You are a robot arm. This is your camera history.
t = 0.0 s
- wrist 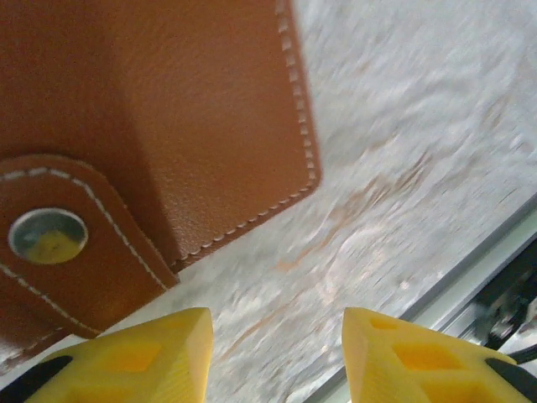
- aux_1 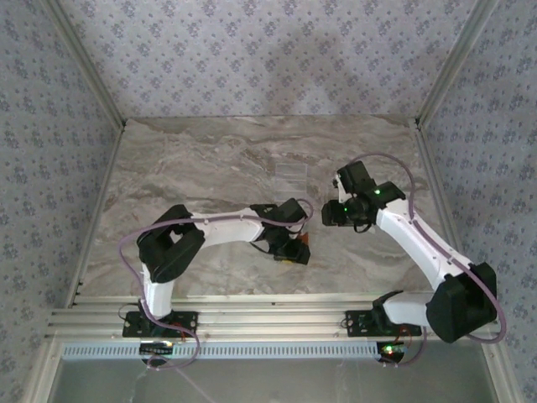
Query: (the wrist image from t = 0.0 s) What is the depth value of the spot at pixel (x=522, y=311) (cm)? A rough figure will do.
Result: Around 26 centimetres
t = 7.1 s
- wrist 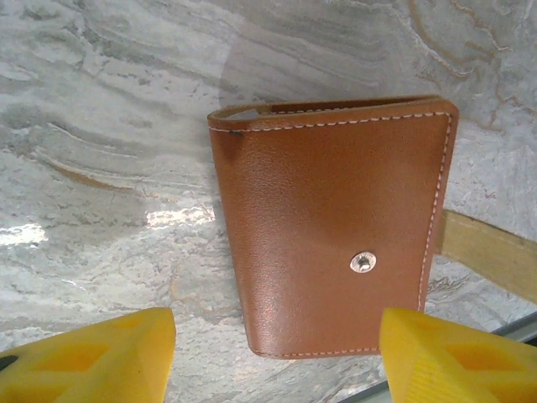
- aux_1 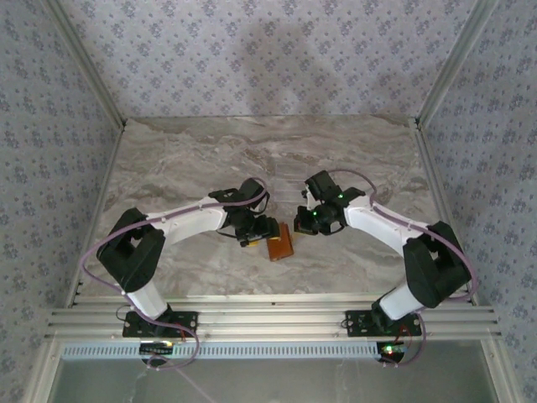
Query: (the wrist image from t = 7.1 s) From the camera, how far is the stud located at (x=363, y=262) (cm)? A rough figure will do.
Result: Around 12 centimetres
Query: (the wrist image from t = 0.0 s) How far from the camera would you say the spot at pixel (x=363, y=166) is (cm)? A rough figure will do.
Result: Around 12 centimetres
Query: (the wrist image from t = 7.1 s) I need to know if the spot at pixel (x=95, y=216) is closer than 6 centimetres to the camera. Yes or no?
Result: No
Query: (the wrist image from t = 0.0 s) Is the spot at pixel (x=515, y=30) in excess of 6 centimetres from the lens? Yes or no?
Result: Yes
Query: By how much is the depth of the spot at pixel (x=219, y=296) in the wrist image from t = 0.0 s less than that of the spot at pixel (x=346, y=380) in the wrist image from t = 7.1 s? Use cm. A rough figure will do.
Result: 12 centimetres
